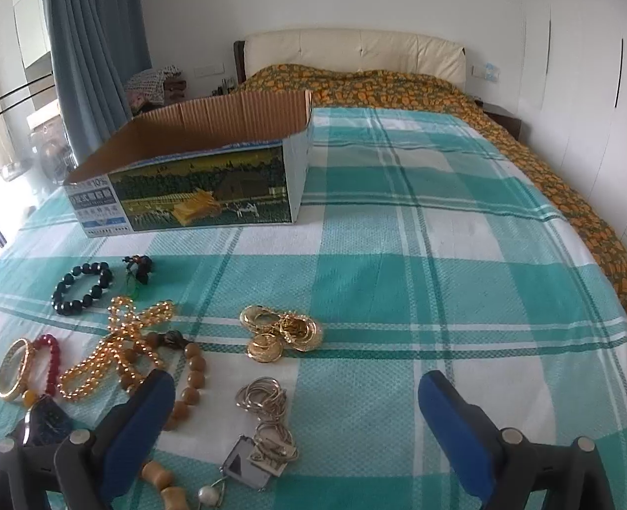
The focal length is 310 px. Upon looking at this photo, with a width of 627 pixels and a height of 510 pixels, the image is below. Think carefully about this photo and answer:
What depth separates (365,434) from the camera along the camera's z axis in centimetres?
14.6

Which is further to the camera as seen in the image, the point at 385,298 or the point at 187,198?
the point at 187,198

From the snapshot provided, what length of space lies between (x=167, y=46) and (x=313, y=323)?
2751mm

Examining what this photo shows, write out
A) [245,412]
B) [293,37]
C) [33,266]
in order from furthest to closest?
[293,37], [33,266], [245,412]

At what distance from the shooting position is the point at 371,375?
0.174 meters

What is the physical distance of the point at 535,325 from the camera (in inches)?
7.44

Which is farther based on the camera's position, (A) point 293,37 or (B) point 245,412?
(A) point 293,37

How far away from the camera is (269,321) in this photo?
20.6 cm

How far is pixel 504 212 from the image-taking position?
11.87 inches

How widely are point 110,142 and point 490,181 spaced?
1.766 ft

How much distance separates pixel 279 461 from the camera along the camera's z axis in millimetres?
129

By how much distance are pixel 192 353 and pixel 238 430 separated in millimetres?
61

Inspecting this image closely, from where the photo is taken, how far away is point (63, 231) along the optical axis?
0.330 metres

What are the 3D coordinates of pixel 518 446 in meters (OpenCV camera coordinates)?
(0.061, 0.053, 0.059)

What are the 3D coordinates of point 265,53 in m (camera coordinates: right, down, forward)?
(-0.319, -1.472, 1.843)

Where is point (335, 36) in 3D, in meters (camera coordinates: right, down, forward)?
(0.180, -1.548, 1.742)

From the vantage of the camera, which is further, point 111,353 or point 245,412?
point 111,353

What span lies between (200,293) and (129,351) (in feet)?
0.248

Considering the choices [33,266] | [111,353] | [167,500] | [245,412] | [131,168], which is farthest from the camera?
[33,266]

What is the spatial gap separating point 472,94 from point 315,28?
1343 millimetres

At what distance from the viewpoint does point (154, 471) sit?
120mm

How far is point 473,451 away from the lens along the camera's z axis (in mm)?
67

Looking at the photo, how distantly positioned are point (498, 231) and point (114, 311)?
1.171 ft
